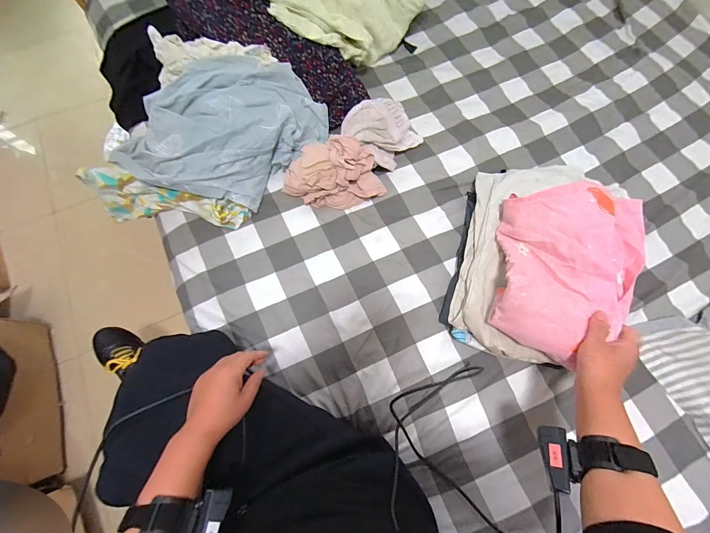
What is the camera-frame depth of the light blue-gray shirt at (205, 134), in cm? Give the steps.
Opposite edges: (287, 63), (167, 188)
Real span across the view ~ 35.5 cm
Span in the image = sqrt((287 - 167)**2 + (188 - 63)**2) = 173 px
Focal length ~ 310 px
Depth = focal length * real span / span in the image = 310 * 35.5 / 173 = 63.6 cm
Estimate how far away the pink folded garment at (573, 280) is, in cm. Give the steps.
Opposite edges: (569, 183), (569, 367)
Real span across the view ~ 28.4 cm
Span in the image = 367 - 183 = 184 px
Depth = focal length * real span / span in the image = 310 * 28.4 / 184 = 47.8 cm
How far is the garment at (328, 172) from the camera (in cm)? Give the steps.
Opposite edges: (282, 188), (385, 188)
Real span across the view ~ 20.8 cm
Span in the image = 385 - 282 = 103 px
Depth = focal length * real span / span in the image = 310 * 20.8 / 103 = 62.6 cm
